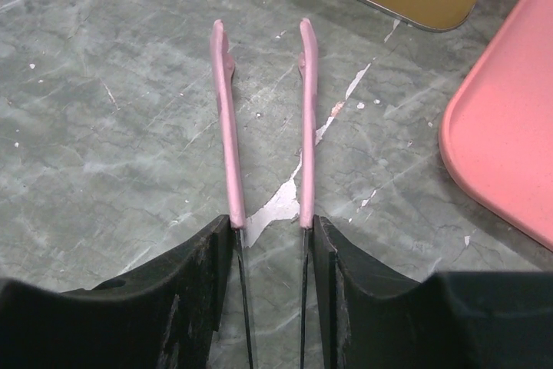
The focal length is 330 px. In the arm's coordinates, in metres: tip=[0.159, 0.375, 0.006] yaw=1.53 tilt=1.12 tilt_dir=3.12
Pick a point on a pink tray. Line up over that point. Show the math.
Pink tray: pixel (522, 145)
Spot straight below the gripper: (273, 226)
Gap right in the picture ≈ 0.121 m
Gap up in the picture ≈ 0.040 m
Picture right, in the arm's axes = (cos(yaw), sin(yaw)) = (cos(1.53), sin(1.53)) = (0.041, 0.999)
Picture up, in the arm's axes = (-sin(yaw), cos(yaw)) = (-0.999, 0.041)
Move = gap right × picture right + gap up × picture up = 0.121 × (0.041, 0.999) + 0.040 × (-0.999, 0.041) = (-0.035, 0.123) m
New position = tip + move = (0.159, 0.375) + (-0.035, 0.123) = (0.124, 0.498) m
Length of the move = √((-0.035)² + 0.123²) = 0.128 m
Already lined up (within 0.02 m)? 0.128 ≥ 0.02, so no
